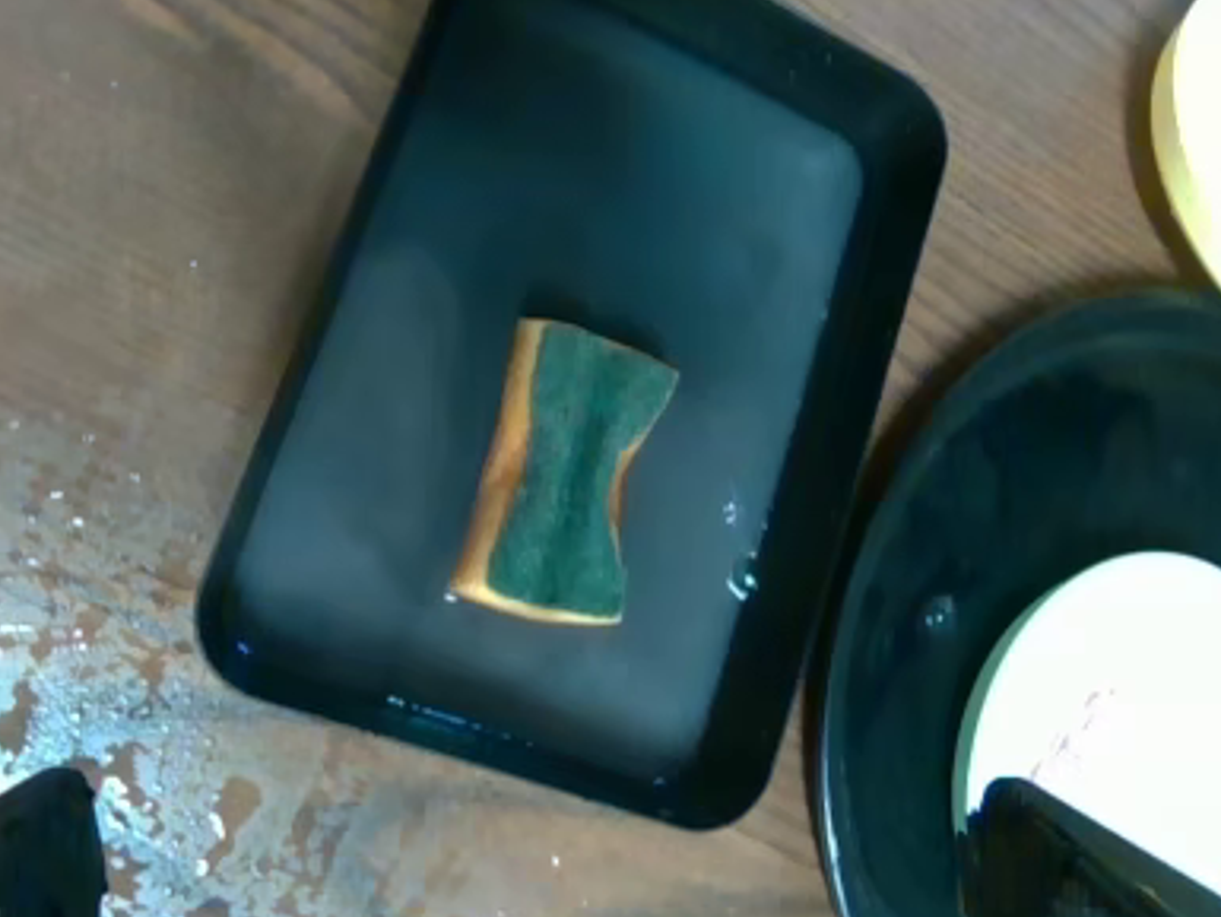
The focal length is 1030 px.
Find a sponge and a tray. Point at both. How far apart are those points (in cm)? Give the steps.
Sponge: pixel (585, 385), depth ≈ 32.7 cm
Tray: pixel (658, 172), depth ≈ 37.3 cm
Offset in the image plane ≈ 8.5 cm
Depth offset = 37.3 - 32.7 = 4.6 cm
Total distance = √(offset in the image plane² + depth offset²) = √(8.5² + 4.6²) = 9.7 cm
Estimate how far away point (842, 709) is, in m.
0.371
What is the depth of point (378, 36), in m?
0.347
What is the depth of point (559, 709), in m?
0.350
